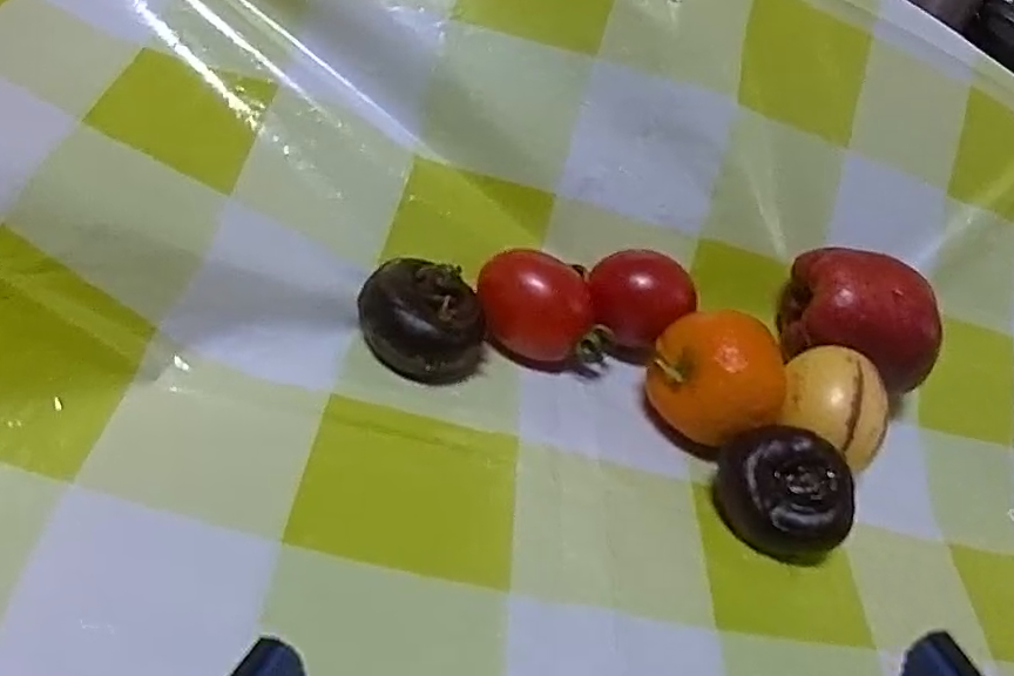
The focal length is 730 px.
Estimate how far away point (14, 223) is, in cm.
12.9
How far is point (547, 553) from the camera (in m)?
0.185
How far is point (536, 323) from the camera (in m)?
0.226
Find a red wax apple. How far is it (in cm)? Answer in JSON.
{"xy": [864, 312], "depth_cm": 24.0}
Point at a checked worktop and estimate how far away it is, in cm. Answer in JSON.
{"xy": [22, 163], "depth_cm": 13.1}
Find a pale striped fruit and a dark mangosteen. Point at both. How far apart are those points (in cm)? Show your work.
Pale striped fruit: at (838, 394), depth: about 22.5 cm
Dark mangosteen: at (421, 318), depth: about 20.5 cm
Offset in the image plane: about 13.0 cm
Depth offset = 22.5 - 20.5 = 2.0 cm
Total distance = sqrt(offset in the image plane^2 + depth offset^2) = sqrt(13.0^2 + 2.0^2) = 13.2 cm
